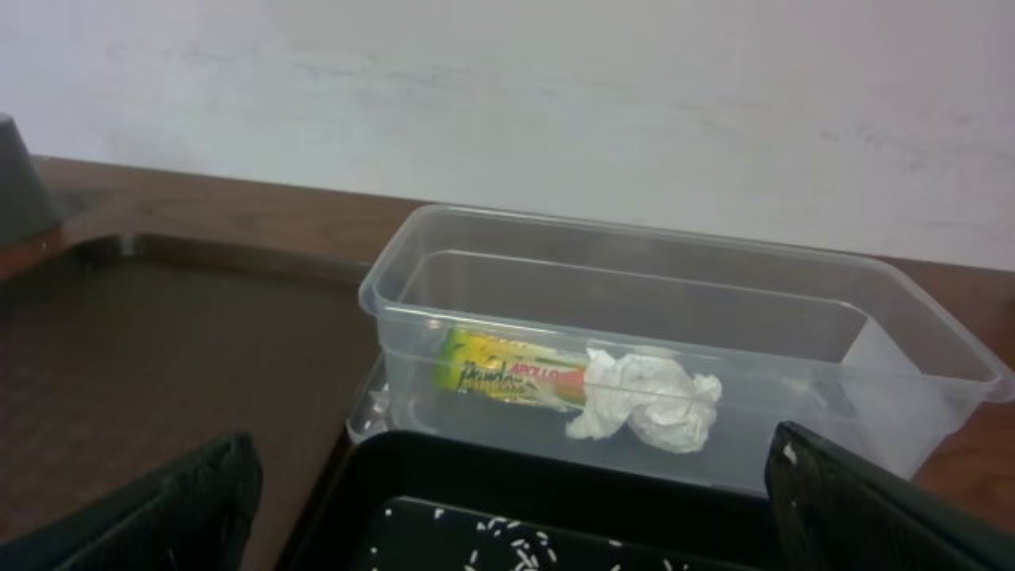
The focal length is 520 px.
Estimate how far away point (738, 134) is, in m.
0.550
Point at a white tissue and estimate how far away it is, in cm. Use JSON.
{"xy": [643, 394], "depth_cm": 26.0}
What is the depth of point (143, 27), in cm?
56.5
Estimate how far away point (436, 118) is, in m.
0.578
